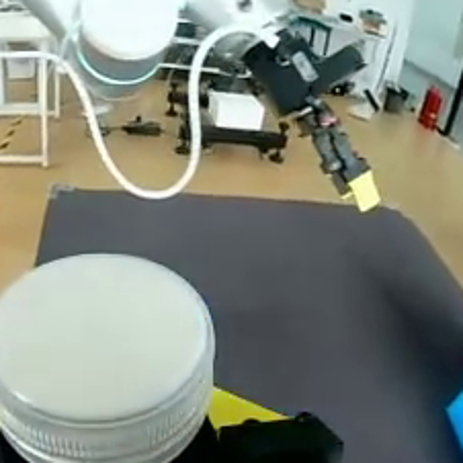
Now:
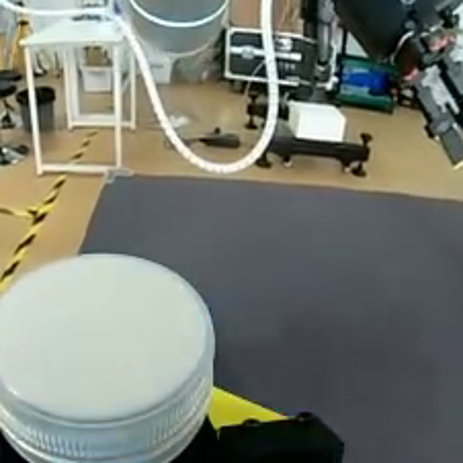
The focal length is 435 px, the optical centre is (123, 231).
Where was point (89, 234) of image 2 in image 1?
[43, 237]
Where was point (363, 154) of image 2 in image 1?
[281, 142]
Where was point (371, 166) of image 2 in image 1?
[288, 154]
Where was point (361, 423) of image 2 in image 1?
[268, 391]
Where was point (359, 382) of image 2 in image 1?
[266, 361]
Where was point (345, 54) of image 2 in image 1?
hidden
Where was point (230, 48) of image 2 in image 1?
hidden
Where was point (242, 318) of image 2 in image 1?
hidden
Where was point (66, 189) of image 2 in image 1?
out of view
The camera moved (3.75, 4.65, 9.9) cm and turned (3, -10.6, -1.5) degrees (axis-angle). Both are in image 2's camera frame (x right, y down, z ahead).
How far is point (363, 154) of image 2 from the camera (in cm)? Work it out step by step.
In image 1: (281, 142)
Lens distortion: too large to triangulate
Depth ≈ 217.9 cm
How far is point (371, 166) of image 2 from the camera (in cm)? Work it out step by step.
In image 1: (288, 154)
Lens distortion: too large to triangulate
Depth ≈ 233.6 cm
